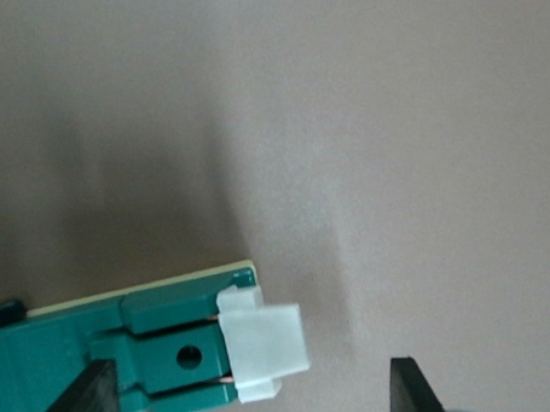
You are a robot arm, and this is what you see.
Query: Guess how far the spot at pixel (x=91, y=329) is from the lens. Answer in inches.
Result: That's 7 in.
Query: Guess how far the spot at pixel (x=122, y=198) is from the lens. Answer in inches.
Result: That's 8 in.
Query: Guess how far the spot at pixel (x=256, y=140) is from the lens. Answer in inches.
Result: That's 8 in.
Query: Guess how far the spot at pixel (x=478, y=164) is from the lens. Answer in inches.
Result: That's 9 in.
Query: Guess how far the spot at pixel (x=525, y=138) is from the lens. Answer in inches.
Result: That's 9 in.
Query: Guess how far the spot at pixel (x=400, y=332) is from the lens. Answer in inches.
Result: That's 9 in.
